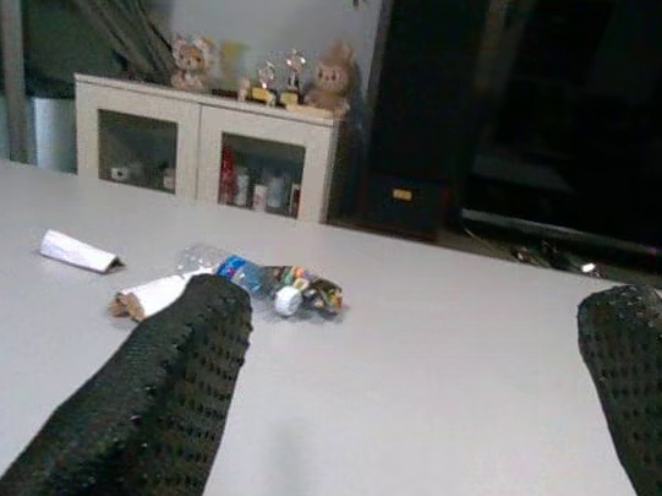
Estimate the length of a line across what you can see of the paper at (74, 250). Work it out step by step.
Physical size ≈ 9.0 cm
Edges: (42, 240), (119, 266)
Size in pixels = √((119 − 42)² + (266 − 240)²) = 81 px
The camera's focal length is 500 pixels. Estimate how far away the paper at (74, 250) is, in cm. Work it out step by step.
Depth = focal length × physical size ÷ size in pixels = 500 × 9.0 ÷ 81 = 55.6 cm
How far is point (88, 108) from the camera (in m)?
1.323
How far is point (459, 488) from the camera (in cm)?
33.9
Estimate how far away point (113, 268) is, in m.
0.584
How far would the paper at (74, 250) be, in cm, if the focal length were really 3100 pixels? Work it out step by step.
Depth = focal length × physical size ÷ size in pixels = 3100 × 9.0 ÷ 81 = 344.4 cm
